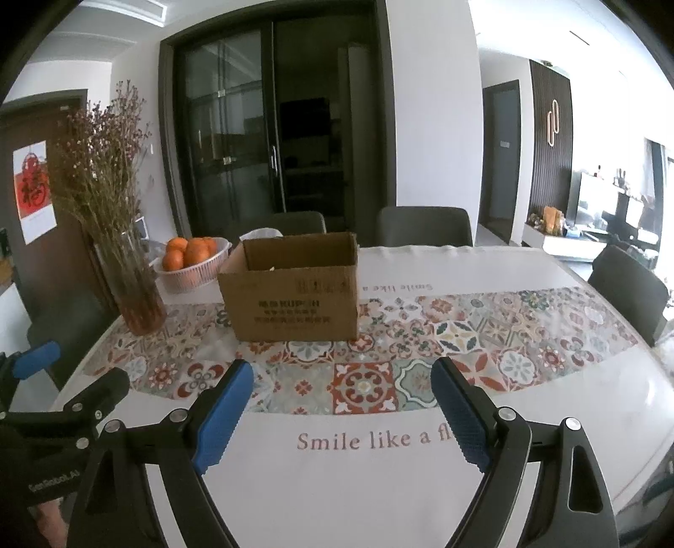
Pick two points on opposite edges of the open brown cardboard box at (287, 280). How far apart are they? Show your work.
Physical size: about 21.0 cm
Opposite edges: (287, 235), (289, 341)
Apparent size = sqrt((289 - 287)^2 + (341 - 235)^2) = 106 px
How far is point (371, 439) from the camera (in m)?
0.297
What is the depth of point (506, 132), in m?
2.250
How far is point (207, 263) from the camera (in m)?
0.649
